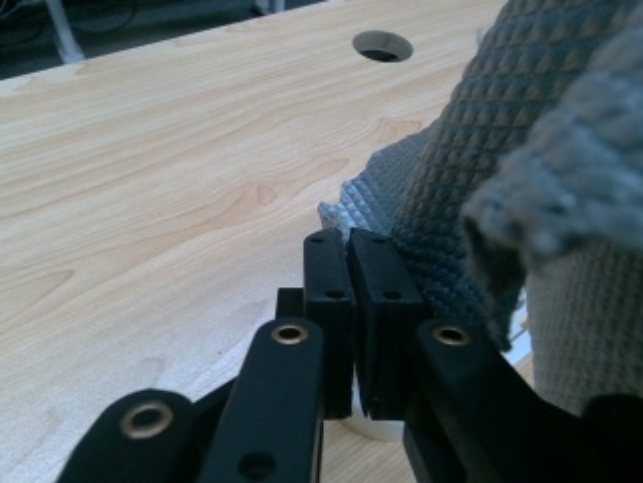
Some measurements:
the depth at pixel column 376, row 91? Roughly is fine.
32cm
Tell me how far into the scene pixel column 483, row 395 sits, measured from the camera. Roughly is fine.
6cm
Hey, which is nearer the camera, pixel column 193, row 27 or pixel column 286, row 240?
pixel column 286, row 240
How far do you reckon pixel column 193, row 27 is from pixel column 286, row 240? Roughly is fine.
161cm
What's the camera's distance to pixel column 9, row 329? Roughly is fine.
18cm
Tell me the distance from the camera to pixel column 252, row 139. Roughly is fine.
27cm
